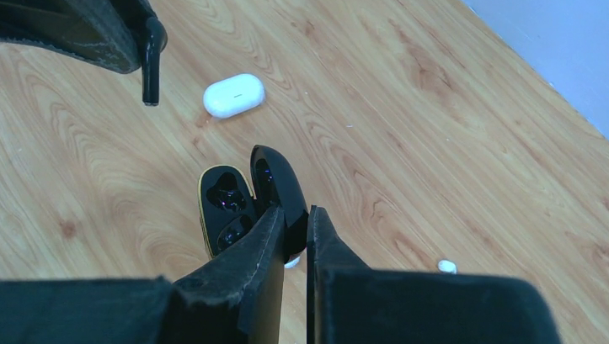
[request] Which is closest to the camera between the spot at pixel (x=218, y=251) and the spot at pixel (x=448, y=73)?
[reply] Pretty sure it's the spot at pixel (x=218, y=251).
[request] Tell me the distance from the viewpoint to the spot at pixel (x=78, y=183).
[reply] 34.4 cm.
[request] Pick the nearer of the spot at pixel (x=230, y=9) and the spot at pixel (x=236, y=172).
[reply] The spot at pixel (x=236, y=172) is nearer.
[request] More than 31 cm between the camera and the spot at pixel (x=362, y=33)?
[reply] yes
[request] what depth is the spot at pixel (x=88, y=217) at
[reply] Roughly 33.5 cm.
